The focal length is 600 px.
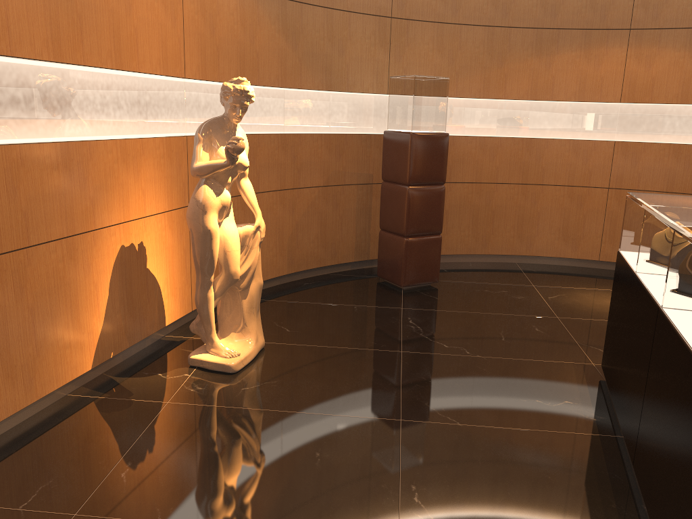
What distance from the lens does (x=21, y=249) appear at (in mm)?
3005

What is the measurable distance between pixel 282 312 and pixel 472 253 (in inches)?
111

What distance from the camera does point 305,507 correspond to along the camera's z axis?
2.57 metres

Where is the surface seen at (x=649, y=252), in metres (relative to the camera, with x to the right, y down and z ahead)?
(1.51, -0.04, 2.97)

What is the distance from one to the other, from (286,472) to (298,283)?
3212 millimetres

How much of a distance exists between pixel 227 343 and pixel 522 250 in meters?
4.13

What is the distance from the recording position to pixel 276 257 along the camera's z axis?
18.7 ft

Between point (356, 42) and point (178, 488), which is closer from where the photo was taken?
point (178, 488)

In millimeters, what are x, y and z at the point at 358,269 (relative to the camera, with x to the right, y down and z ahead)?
(136, 107, 6541)

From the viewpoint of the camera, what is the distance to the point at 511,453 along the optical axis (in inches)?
119

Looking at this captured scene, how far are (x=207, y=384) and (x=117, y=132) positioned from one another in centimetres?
163

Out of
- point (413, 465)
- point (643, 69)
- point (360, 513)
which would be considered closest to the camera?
point (360, 513)

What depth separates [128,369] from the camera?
12.6 ft

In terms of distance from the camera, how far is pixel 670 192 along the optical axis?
6439 mm

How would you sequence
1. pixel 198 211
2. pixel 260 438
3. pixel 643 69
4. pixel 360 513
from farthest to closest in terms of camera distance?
pixel 643 69 > pixel 198 211 > pixel 260 438 > pixel 360 513

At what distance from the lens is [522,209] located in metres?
6.87

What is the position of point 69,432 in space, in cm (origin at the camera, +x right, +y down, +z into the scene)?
(-142, 89, 309)

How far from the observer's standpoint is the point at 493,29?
6387 mm

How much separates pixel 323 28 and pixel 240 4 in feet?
3.36

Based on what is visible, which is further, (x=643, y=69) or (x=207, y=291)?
(x=643, y=69)

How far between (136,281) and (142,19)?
65.3 inches

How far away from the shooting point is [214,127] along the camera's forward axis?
3.63 meters

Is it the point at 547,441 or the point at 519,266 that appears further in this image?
the point at 519,266
